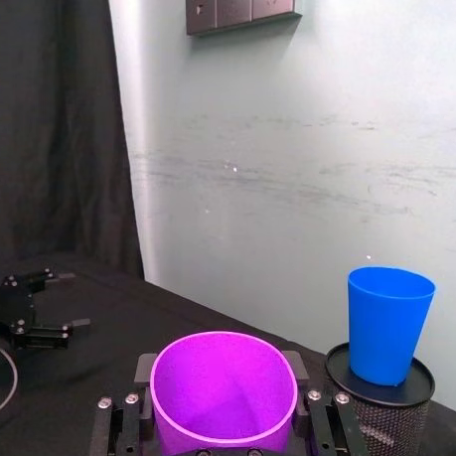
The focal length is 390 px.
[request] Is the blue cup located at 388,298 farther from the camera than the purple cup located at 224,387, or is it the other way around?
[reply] That's the blue cup.
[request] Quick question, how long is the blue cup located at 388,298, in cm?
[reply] It measures roughly 9.7 cm.
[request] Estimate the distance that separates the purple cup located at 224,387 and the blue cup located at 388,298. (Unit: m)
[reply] Close to 0.172 m.
